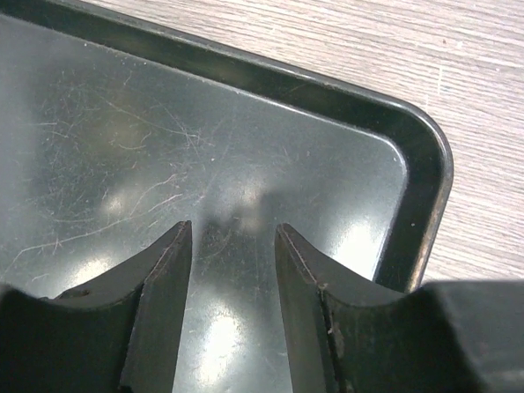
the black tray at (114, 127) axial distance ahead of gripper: 0.089 meters
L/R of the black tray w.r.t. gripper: left
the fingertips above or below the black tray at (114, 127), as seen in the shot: below
